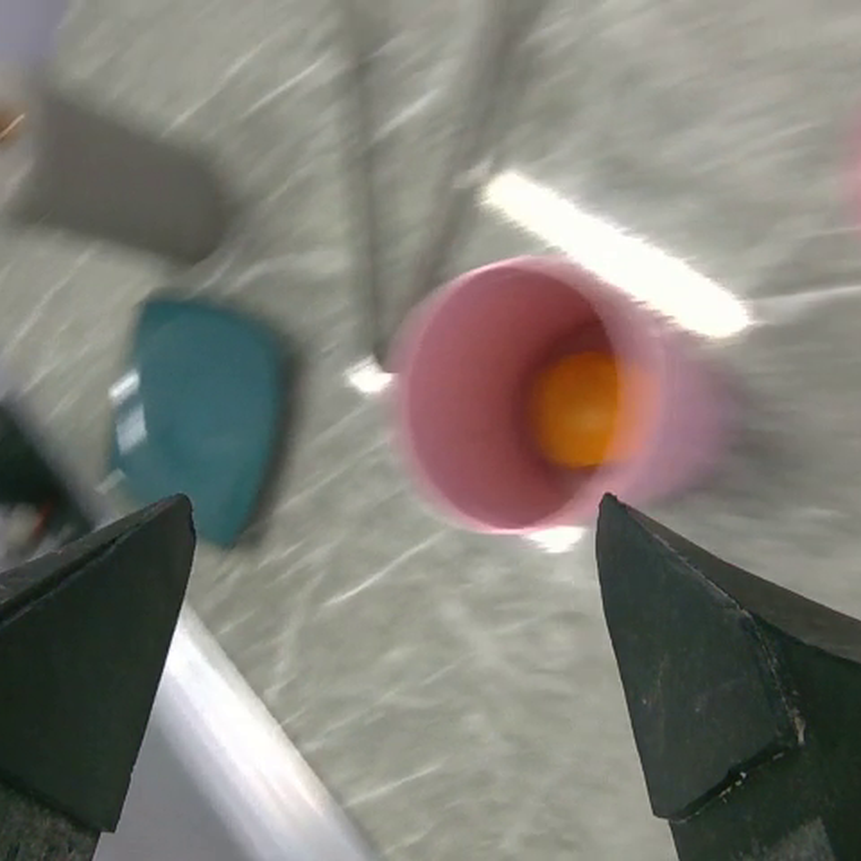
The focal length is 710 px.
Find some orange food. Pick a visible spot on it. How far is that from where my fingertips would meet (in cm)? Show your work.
Where the fingertips would meet: pixel (389, 514), depth ≈ 14.9 cm
Orange food: pixel (574, 399), depth ≈ 36.8 cm
Forward = object depth − fingertip depth = 36.8 − 14.9 = 21.9 cm
Right of the fingertips ≈ 8.9 cm
Down from the fingertips ≈ -3.3 cm
Distance = √(forward² + right² + down²) = √(21.9² + 8.9² + (-3.3)²) = 23.9 cm
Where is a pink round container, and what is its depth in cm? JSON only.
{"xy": [470, 350], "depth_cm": 31.8}
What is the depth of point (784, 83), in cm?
35.4
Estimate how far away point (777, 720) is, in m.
0.073
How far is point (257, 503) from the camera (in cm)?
52.4
